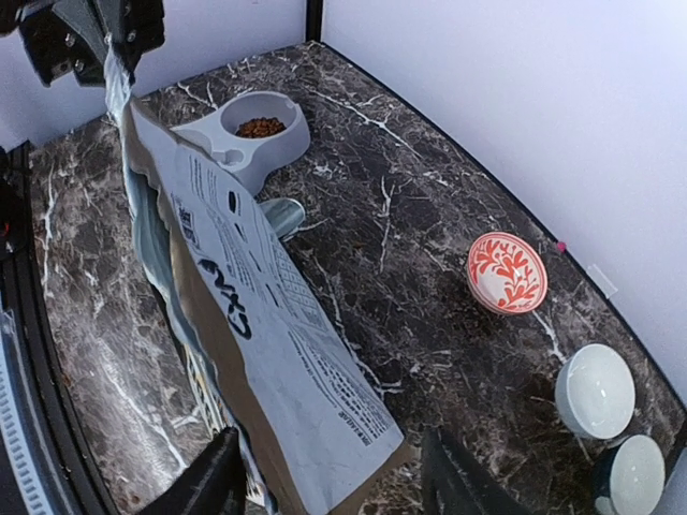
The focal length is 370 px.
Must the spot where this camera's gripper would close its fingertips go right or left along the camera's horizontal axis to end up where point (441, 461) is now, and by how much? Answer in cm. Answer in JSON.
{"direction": "right", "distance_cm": 2.6}

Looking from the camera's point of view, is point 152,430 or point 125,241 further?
point 125,241

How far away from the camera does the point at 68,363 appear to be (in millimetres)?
366

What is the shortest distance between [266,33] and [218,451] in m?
0.898

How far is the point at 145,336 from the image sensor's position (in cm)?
39.9

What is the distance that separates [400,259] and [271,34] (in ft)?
2.127

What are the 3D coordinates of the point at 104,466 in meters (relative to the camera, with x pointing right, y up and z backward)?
(-0.256, -0.233, -0.312)

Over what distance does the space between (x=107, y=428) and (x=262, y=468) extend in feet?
1.196

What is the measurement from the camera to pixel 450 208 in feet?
1.766

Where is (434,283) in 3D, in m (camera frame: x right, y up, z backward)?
(0.132, -0.033, -0.468)

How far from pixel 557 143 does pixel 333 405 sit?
0.525 metres

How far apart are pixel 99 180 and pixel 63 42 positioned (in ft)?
1.357

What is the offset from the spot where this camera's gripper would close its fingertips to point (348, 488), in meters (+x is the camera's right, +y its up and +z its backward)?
(0.005, -0.035, -0.026)

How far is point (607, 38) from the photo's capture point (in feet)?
1.048

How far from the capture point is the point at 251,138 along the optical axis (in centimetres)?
51.2

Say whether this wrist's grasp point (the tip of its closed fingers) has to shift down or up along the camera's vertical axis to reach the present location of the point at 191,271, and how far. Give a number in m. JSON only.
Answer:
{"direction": "up", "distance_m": 0.047}

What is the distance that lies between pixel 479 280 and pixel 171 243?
16.65 inches

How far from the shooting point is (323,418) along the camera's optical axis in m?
0.140

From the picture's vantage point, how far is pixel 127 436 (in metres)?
0.335

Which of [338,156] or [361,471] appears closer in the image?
[361,471]

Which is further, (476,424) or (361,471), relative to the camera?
(476,424)

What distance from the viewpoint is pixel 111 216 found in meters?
0.486

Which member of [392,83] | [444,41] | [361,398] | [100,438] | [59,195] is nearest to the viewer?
[361,398]

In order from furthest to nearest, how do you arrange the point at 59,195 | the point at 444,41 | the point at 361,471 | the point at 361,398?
the point at 444,41 → the point at 59,195 → the point at 361,398 → the point at 361,471

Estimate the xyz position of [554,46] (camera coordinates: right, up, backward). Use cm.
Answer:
(31.0, 29.7, -39.2)

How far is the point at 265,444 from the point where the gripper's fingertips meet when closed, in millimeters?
22

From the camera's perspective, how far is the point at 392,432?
17.3cm
